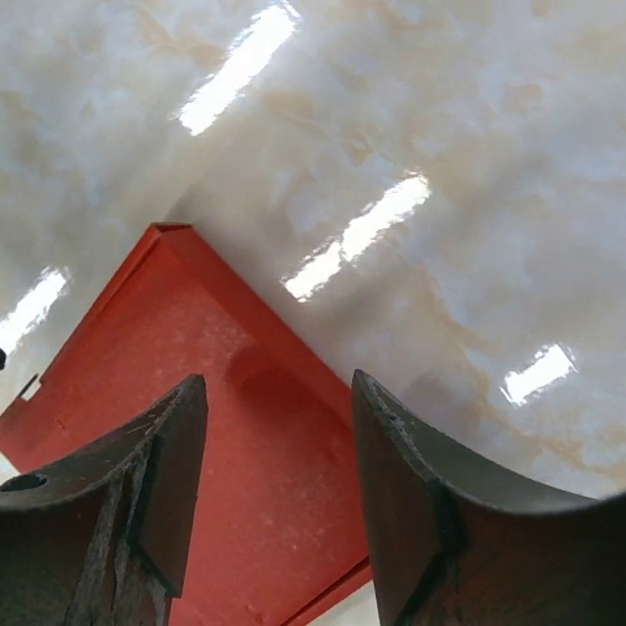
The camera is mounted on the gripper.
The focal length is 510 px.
The red box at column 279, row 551 within 1.7 inches of the fingers' ends?
=> No
